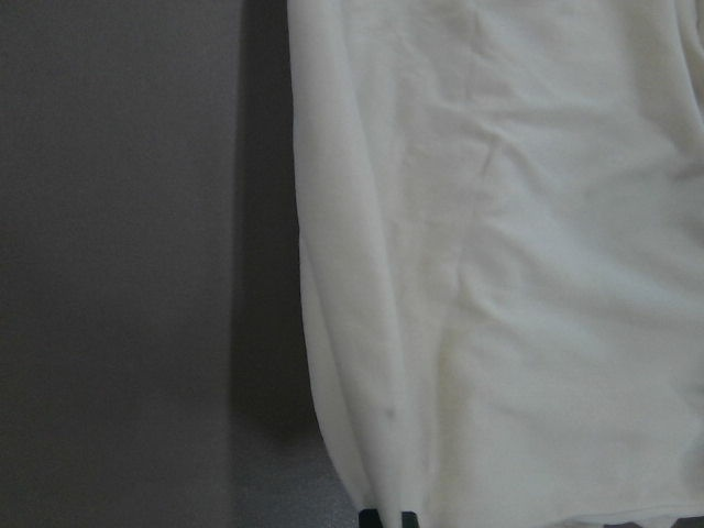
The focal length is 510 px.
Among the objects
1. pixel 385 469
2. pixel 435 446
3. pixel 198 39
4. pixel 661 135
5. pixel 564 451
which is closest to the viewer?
pixel 385 469

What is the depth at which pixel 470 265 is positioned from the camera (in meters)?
0.20

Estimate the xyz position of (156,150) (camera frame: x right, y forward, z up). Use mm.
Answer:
(-62, 163, 37)

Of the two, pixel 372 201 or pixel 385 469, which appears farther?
pixel 372 201

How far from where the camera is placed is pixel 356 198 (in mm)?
164

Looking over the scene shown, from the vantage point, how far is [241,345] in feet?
0.57

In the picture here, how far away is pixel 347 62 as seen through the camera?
0.581 feet

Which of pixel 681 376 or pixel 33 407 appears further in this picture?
pixel 681 376

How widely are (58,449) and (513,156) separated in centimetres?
19.0

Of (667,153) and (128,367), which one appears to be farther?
(667,153)

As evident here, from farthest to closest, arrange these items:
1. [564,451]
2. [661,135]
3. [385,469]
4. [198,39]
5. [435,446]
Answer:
[661,135]
[564,451]
[435,446]
[198,39]
[385,469]

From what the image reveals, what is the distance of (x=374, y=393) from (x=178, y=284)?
0.235ft

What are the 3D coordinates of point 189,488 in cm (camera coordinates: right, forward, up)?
(-5.3, 16.7, -7.3)

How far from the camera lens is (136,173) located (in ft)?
0.53

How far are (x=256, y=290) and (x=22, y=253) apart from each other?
0.230 feet

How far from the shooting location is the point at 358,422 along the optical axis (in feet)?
0.49

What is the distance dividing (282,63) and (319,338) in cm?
9.6

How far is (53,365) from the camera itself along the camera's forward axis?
153 mm

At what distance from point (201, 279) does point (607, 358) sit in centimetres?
17.2

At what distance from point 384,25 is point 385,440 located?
14.5cm

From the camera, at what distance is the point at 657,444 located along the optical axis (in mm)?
227

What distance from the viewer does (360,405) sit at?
14.9 cm

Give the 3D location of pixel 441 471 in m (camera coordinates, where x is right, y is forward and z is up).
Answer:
(0.033, 0.190, -0.076)
